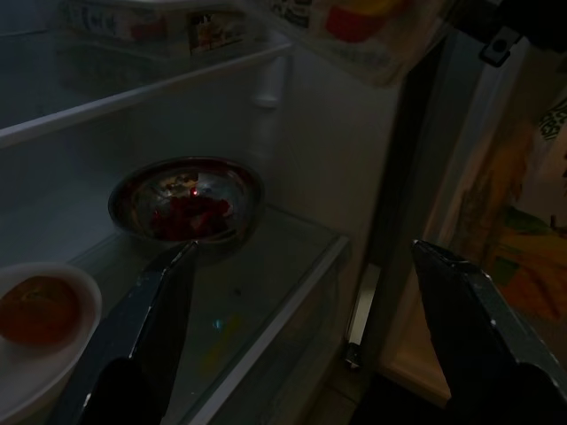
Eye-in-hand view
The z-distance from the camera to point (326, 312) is 0.557 metres.
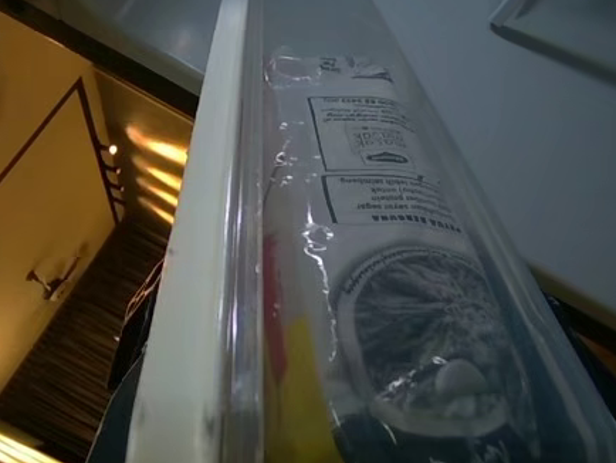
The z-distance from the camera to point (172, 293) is 0.073 metres.
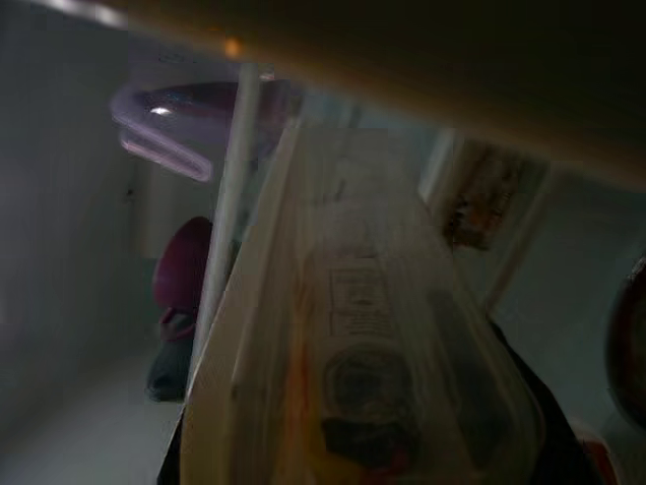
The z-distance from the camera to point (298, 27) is 0.150 metres.
